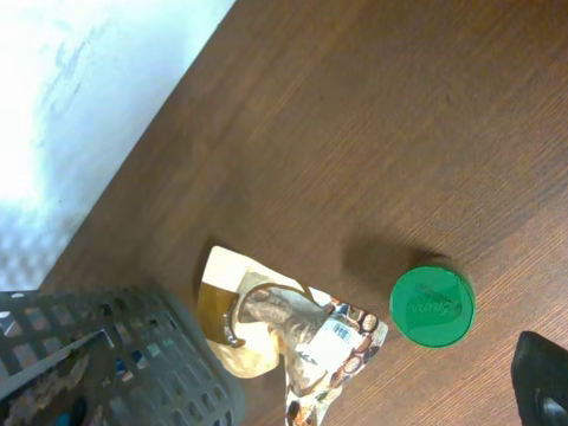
- Measure the sideways offset of the snack bag at pixel (266, 317) from the jaws.
- Close to 0.057 m left.
- Work out how far the gripper fingertips are from the green lid.
- 0.233 m in a straight line.
- From the tips of the fingers, how far forward along the approach axis is the snack bag at pixel (266, 317)?
- It's 0.259 m.
